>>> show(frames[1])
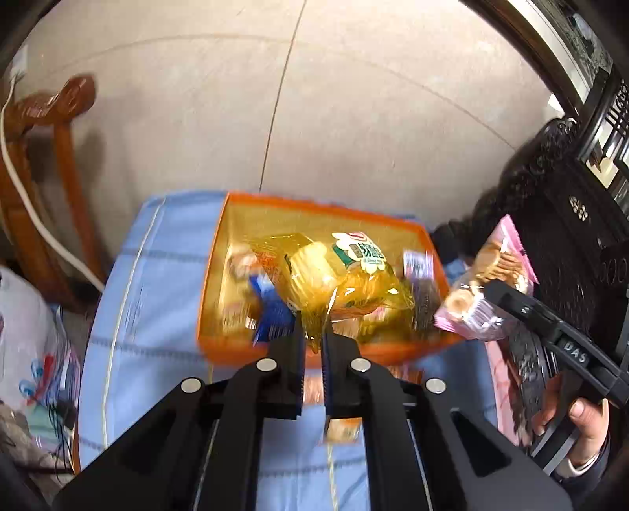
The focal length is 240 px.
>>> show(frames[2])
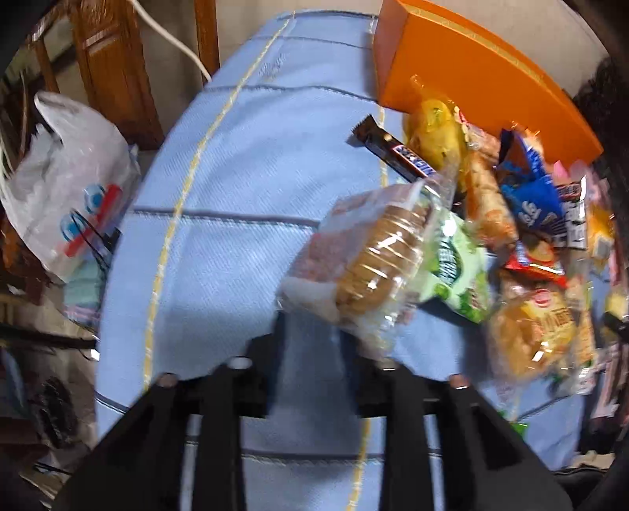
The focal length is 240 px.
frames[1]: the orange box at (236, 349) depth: 8 inches
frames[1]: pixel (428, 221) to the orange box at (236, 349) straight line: 20 inches
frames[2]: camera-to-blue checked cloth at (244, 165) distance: 7 inches
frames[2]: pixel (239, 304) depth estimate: 6 inches
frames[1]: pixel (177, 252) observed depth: 14 inches
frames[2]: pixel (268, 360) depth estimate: 3 inches
